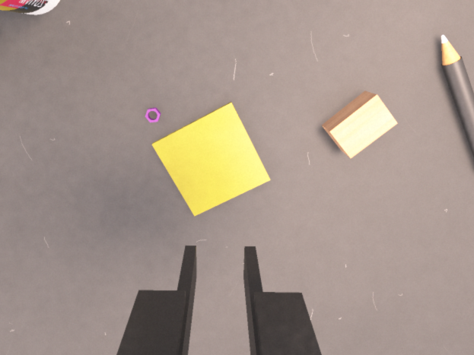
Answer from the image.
[request] My hand camera: how far up or down to the marker near (468, 109) from my aim?
[reply] Seen from the wrist camera, the marker near (468, 109) sits off the gripper axis vertically, at 1.5in up.
[request] what in-plane offset gets the end effector aligned with the block near (359, 123) in the wrist cam view
[reply] Lining up the fingers on the block near (359, 123) means moving them 3.7in right and 1.2in up.
[request] pointing line of jaws within 1in of the nut near (153, 119)
True or false?
[reply] false
